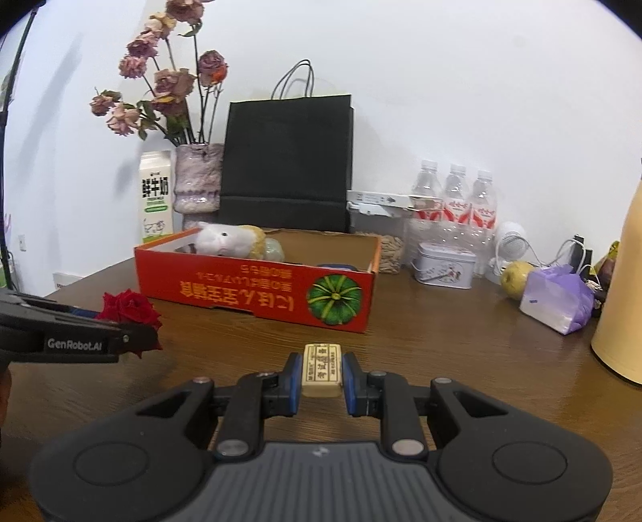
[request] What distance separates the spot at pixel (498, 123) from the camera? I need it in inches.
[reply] 19.2 inches
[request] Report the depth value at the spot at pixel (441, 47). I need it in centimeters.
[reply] 45.3 centimeters
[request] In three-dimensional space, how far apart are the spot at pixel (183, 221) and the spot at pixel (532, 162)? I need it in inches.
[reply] 31.1 inches
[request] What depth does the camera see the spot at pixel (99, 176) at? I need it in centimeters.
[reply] 71.3 centimeters
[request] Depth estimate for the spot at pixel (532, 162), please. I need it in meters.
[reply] 0.496 meters
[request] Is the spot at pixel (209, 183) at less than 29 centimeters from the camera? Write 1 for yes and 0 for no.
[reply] 0
